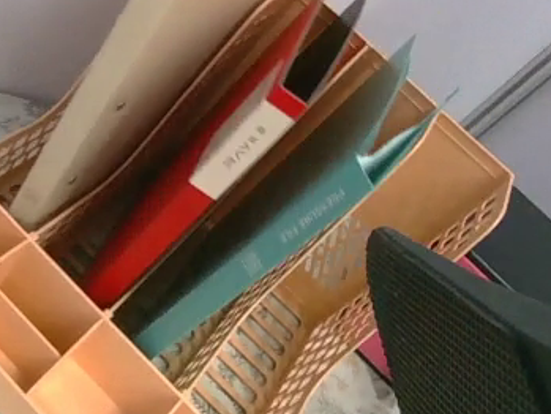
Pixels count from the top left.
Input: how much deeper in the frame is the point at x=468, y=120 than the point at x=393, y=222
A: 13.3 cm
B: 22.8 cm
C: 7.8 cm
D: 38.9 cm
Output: D
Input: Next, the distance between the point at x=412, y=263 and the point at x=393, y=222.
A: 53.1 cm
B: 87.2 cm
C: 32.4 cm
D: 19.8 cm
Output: A
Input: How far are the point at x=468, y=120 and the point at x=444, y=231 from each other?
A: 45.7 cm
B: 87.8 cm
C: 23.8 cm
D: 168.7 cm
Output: A
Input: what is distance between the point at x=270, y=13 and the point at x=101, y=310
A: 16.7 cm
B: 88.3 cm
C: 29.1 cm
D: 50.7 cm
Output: C
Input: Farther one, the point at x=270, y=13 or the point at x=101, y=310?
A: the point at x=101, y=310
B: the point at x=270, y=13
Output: B
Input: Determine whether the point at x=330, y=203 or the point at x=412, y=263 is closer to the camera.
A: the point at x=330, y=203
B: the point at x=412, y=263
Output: B
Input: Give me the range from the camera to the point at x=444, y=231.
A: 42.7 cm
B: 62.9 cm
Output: B
